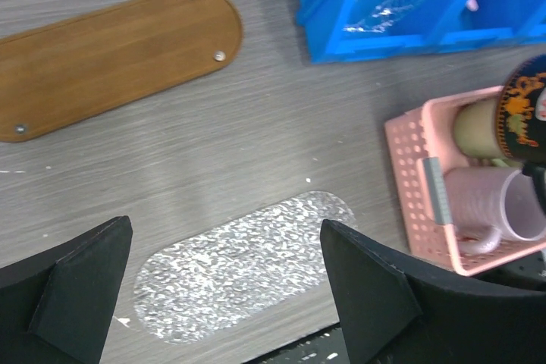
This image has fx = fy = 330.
Q: How far is the pink basket @ [418, 130] laterally from where the fingertips are (millimeters)? Positive means right.
A: +230
Q: Tell me how much farther the gripper must advance to line up with the pink basket @ [418, 130]. [millimeters]
A: 216
